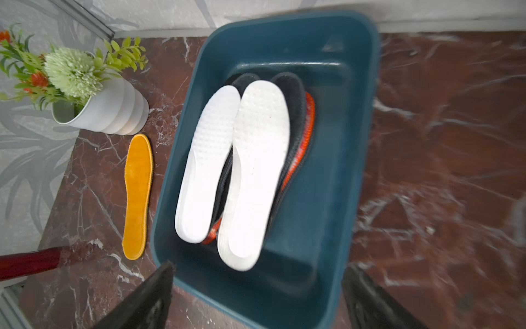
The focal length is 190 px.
Prompt: If the fuzzy yellow insole at column 139, row 161 were moved to exactly where the marble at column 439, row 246 is, would it look smaller in the photo?
Response: No

Prompt: Suppose one were moved onto the camera's line of sight to the other, both keeping their distances. Which of the fuzzy yellow insole at column 139, row 161 or the marble would do the blocking?
Response: The marble

Prompt: If a vertical line is drawn on the image halfway between the marble and the white insole at column 211, row 145, is the white insole at column 211, row 145 to its right or left?
Response: Left

Prompt: A person faces the camera. To push the marble toward the fuzzy yellow insole at column 139, row 161, which way should they slide it, their right or left?
Response: Right

Prompt: A vertical line starts at the photo's centre and slides sideways. To cross the fuzzy yellow insole at column 139, row 161 before reaching a side edge, which way should it slide, left or right?
Response: Left

